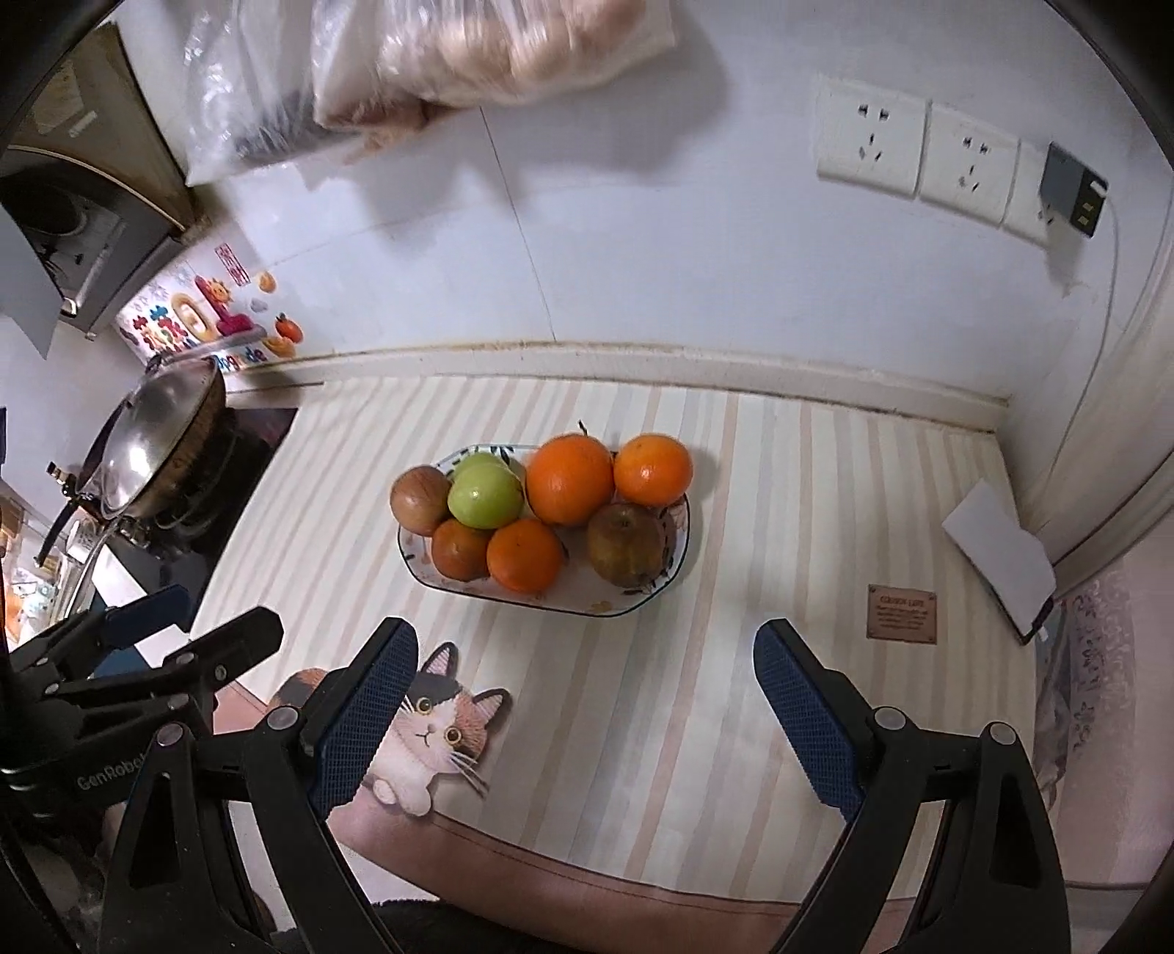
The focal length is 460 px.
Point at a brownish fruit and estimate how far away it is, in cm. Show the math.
Pixel: (624, 545)
Endpoints: (626, 503), (626, 588)
Apparent size = 588 - 503 = 85 px
Physical size ≈ 6.4 cm
Distance from the camera = focal length · physical size / apparent size = 460 · 6.4 / 85 = 34.6 cm
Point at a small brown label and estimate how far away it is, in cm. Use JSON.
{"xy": [900, 615], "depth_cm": 30.9}
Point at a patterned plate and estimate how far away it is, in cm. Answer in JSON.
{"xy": [664, 587], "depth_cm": 34.1}
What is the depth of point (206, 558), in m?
0.50
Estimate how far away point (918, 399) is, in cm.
38.6
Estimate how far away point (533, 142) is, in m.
0.29
